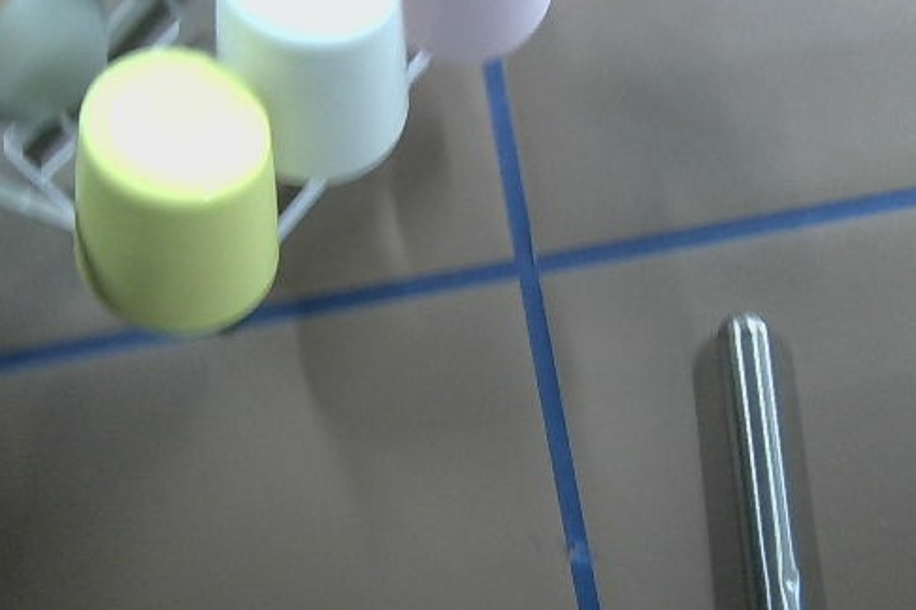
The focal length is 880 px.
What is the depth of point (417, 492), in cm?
40.8
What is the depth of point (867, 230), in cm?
41.8
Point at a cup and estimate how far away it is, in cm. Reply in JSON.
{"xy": [178, 245], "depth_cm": 27.9}
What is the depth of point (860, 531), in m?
0.403
